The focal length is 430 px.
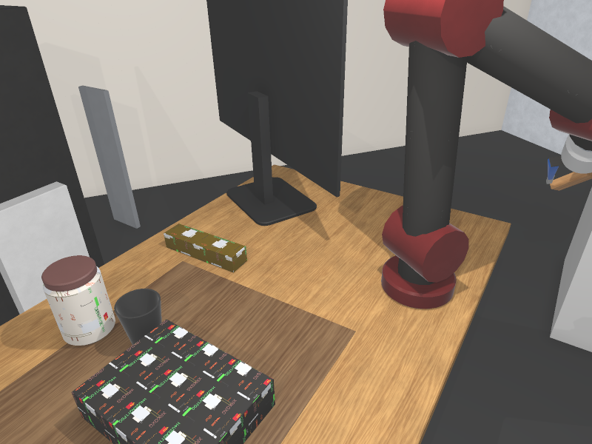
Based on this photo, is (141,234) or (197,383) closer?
(197,383)

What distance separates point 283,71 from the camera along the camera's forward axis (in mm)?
884

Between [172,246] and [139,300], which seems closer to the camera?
[139,300]

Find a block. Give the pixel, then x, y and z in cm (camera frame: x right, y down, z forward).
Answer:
(570,180), at (57.0, -8.5, 89.5)

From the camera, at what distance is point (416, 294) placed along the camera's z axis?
0.754 m

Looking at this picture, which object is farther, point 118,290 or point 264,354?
point 118,290

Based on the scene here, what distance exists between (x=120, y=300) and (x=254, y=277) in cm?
26.1

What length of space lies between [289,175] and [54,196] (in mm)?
1180

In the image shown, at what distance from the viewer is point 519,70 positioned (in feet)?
1.885

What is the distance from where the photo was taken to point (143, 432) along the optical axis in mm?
514

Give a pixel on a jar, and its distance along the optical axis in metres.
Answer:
(78,300), 0.658 metres

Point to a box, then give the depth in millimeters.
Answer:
[206, 247], 881 millimeters

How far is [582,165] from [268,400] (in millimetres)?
664

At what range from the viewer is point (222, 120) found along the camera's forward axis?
4.126ft

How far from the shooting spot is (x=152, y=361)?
0.606 m

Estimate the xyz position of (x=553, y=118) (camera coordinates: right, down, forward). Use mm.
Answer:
(401, -162, 672)

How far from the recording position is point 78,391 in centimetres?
56.5

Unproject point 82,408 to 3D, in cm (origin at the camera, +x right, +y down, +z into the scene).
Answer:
(-28.2, 24.6, 56.9)

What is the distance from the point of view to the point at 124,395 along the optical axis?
55.9 cm

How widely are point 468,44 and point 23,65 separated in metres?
1.908
